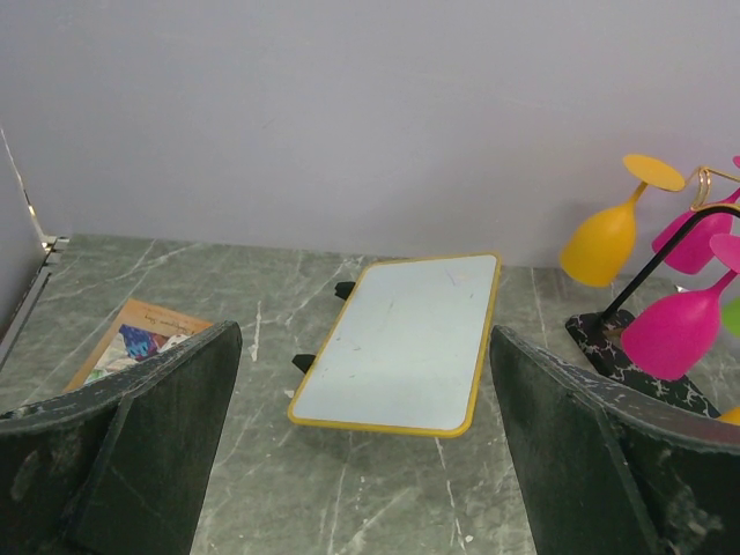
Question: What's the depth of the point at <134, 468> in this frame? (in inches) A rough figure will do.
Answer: The camera is 4 in from the point at <134, 468>.

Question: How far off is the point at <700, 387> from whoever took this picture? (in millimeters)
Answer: Depth: 718 mm.

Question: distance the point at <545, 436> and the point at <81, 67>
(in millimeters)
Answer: It comes to 617 mm.

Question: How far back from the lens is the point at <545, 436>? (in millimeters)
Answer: The camera is 112 mm from the point at <545, 436>.

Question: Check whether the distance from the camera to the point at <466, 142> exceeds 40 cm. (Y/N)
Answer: Y.

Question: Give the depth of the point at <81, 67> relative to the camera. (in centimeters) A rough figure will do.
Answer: Depth: 51 cm.

